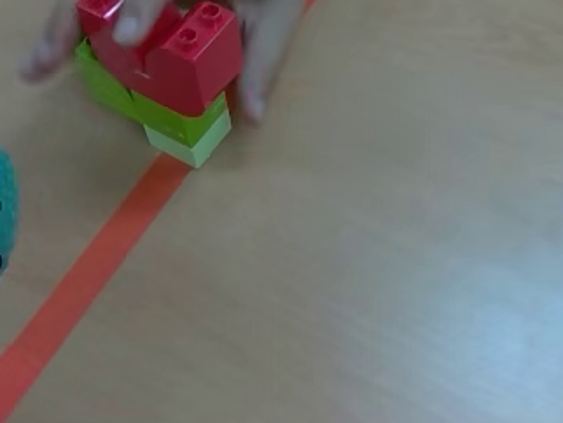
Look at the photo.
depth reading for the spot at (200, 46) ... 299 mm.
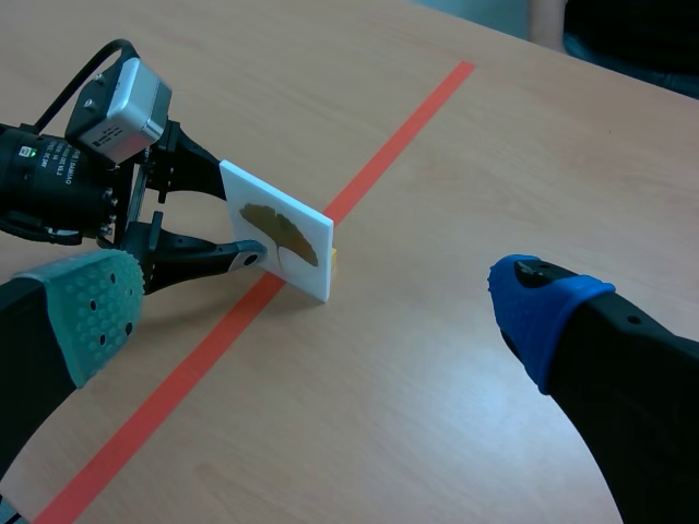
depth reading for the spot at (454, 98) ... 498 mm.
